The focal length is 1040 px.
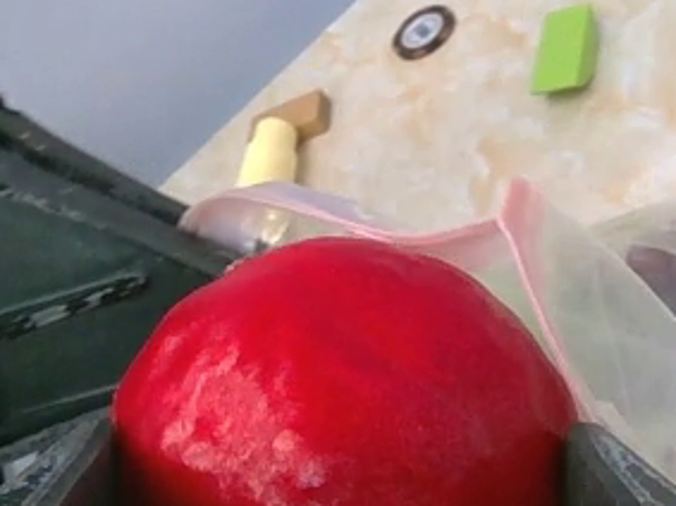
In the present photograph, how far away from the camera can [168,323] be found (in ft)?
0.486

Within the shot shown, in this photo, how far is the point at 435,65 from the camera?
58.9cm

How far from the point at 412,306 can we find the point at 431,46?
47.8 cm

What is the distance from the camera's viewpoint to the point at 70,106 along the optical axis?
69.4 cm

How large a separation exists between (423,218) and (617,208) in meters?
0.103

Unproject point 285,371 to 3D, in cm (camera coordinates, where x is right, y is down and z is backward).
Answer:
(-0.7, 1.5, -13.2)

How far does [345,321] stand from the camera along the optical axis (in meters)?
0.136

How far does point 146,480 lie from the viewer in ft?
0.442

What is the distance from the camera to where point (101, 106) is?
70.3cm

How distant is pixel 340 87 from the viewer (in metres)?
0.628

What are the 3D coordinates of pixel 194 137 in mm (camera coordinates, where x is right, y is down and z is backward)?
(-101, -81, -742)

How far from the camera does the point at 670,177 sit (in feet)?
1.480

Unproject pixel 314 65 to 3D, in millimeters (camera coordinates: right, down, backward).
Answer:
(-14, -117, -657)

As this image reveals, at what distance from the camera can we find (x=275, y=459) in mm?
128

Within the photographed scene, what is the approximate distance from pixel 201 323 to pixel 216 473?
0.072ft

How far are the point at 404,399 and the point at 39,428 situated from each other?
0.340ft
